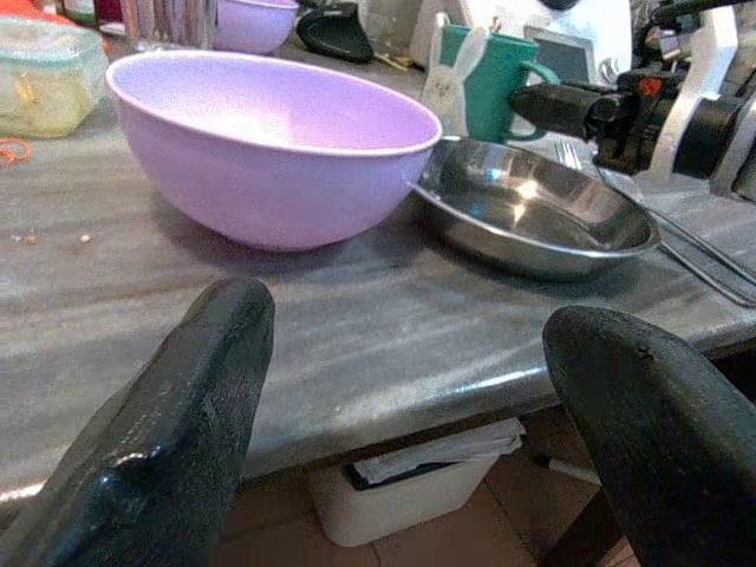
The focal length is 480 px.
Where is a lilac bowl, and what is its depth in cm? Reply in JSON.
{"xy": [266, 148], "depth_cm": 16.1}
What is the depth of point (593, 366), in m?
0.09
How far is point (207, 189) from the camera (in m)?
0.18
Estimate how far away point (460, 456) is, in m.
0.76
